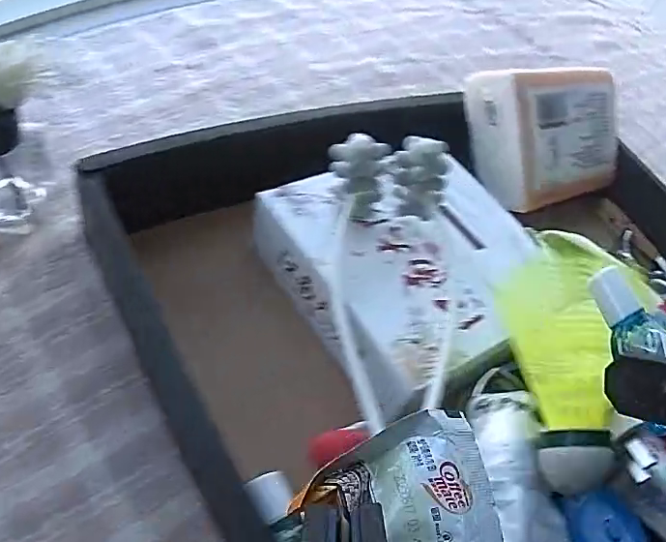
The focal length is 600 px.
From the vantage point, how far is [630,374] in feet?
0.487

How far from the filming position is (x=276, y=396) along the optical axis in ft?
0.823

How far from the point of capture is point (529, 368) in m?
0.221

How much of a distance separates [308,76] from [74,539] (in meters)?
0.350

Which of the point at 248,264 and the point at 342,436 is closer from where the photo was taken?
the point at 342,436

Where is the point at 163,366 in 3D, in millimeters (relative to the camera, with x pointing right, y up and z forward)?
(-60, -32, 201)

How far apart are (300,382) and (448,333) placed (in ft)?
0.225

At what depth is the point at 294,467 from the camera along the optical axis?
0.230 meters

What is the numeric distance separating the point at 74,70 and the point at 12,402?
0.861 ft

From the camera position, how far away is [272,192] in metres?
0.279

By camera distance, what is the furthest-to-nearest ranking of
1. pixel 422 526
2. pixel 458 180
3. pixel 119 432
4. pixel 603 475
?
pixel 458 180 → pixel 119 432 → pixel 603 475 → pixel 422 526

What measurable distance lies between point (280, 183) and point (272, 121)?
3.9 centimetres

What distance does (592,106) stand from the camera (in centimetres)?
35.4

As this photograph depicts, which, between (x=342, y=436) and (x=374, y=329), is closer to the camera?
(x=342, y=436)

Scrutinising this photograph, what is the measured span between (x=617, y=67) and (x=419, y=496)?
662 millimetres

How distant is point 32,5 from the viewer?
41.6cm

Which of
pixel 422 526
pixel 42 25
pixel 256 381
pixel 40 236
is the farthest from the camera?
pixel 42 25

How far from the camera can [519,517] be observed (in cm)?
17.4

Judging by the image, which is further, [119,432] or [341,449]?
[119,432]

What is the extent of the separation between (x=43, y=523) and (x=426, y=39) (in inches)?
19.45

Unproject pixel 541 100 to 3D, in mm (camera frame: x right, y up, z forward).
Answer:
(121, 104, 328)

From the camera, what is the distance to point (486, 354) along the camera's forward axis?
0.802 feet

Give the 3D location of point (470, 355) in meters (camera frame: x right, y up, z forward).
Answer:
(0.057, -0.034, 0.240)
